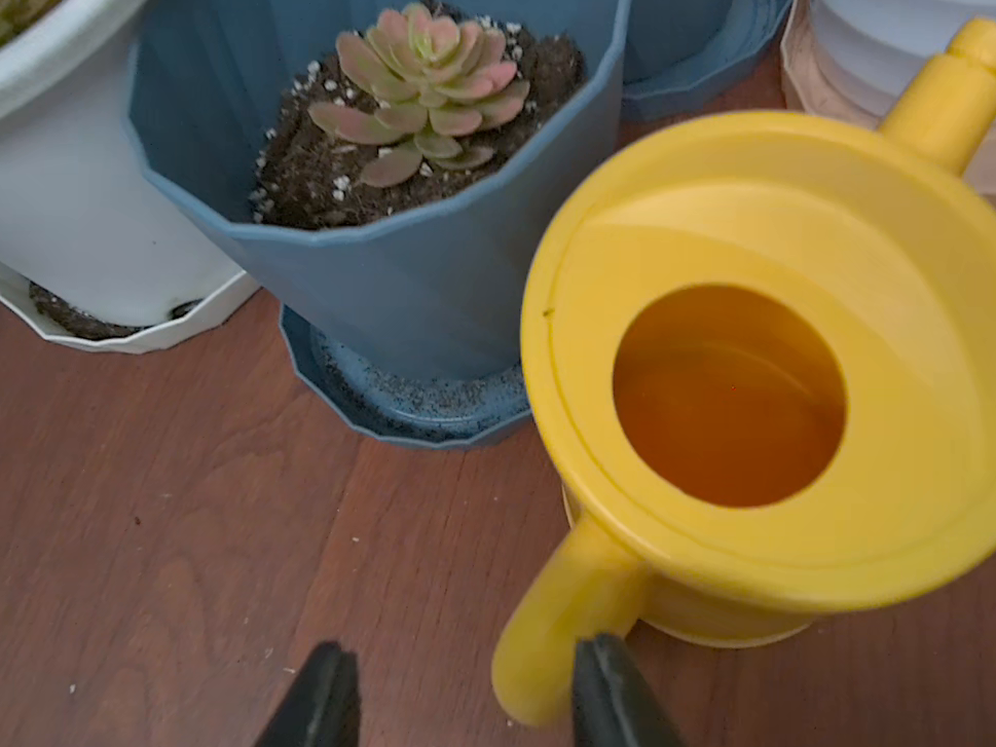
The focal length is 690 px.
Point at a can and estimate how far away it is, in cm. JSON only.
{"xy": [801, 215], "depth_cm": 14.2}
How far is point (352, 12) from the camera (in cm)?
25.3
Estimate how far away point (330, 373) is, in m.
0.273
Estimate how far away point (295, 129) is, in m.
0.241
